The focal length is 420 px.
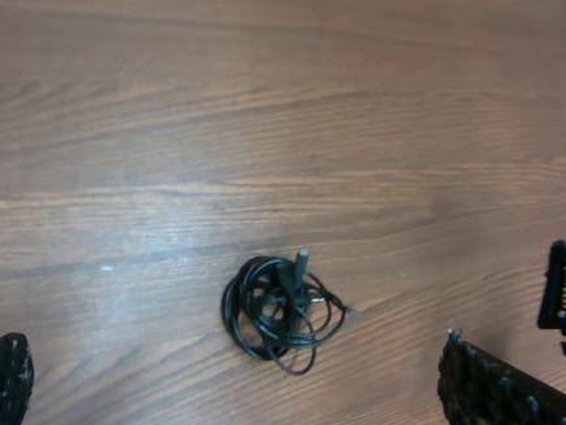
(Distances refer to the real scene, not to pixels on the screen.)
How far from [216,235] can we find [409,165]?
0.306 metres

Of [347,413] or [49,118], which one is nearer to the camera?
[49,118]

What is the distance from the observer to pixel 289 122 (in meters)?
0.541

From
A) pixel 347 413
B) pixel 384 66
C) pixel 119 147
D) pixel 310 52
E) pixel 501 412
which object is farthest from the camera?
pixel 384 66

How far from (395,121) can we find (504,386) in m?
0.581

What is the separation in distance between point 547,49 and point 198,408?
2.889 feet

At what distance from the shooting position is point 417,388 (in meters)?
0.531

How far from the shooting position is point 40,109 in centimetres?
40.9

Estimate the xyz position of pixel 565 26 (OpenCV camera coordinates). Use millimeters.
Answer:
(559, -371, 890)

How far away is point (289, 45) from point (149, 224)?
1.029 feet

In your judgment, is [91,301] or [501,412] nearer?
[501,412]

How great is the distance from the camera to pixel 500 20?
80.0 centimetres

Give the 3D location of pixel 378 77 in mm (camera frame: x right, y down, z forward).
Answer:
(138, -198, 630)

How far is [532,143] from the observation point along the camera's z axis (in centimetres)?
74.9

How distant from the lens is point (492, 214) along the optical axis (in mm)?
662

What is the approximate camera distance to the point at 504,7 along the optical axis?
0.816 m

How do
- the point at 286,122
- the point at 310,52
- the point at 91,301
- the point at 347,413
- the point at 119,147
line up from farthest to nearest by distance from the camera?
the point at 310,52 > the point at 286,122 > the point at 347,413 > the point at 119,147 > the point at 91,301

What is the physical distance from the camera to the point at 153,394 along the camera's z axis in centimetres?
39.6

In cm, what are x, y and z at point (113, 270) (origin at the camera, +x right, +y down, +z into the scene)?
(-17.0, 5.8, 40.5)

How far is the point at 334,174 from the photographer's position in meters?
0.552

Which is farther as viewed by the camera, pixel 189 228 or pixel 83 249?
pixel 189 228

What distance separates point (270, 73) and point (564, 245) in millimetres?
372

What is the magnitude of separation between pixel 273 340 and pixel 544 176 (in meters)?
0.568
